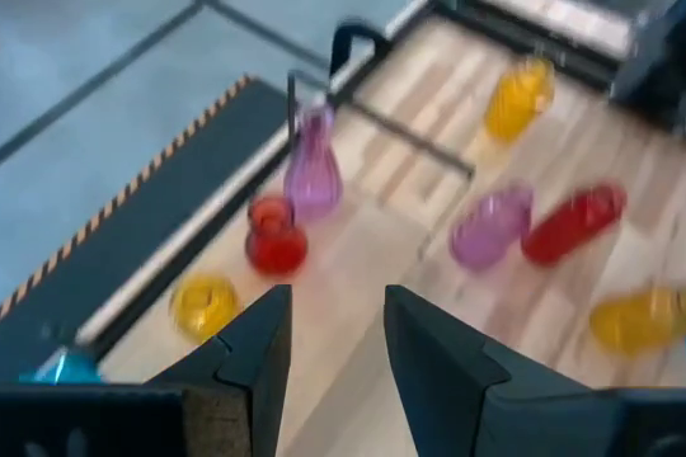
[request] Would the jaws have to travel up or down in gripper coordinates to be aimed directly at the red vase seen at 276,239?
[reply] down
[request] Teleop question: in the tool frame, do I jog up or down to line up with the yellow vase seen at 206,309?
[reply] down
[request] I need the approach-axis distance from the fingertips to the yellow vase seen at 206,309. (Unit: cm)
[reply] 21.9 centimetres
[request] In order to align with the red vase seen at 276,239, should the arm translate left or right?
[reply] left
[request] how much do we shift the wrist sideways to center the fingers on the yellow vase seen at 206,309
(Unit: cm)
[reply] left by 9.8 centimetres
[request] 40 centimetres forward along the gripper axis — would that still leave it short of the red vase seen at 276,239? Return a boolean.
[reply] false
